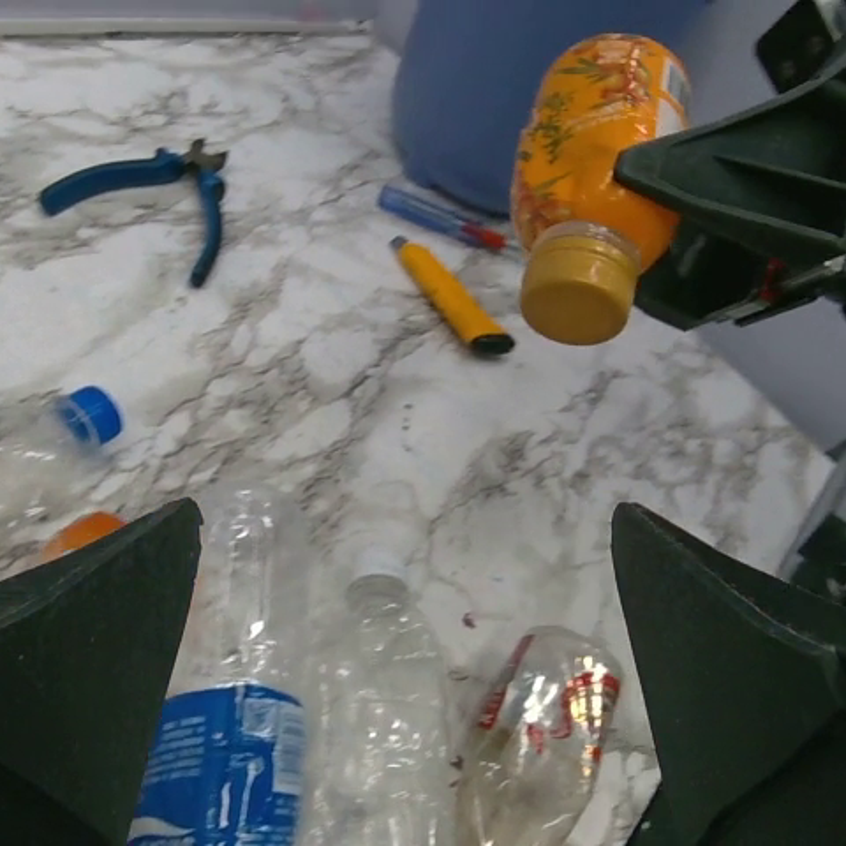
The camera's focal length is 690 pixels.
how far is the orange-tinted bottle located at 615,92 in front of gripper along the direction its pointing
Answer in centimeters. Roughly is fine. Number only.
18

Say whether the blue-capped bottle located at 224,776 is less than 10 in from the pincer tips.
Yep.

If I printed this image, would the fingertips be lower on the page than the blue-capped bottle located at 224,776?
Nope.

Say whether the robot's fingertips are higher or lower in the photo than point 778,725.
Higher.

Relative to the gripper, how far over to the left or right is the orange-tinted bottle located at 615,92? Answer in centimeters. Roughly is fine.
right: 7

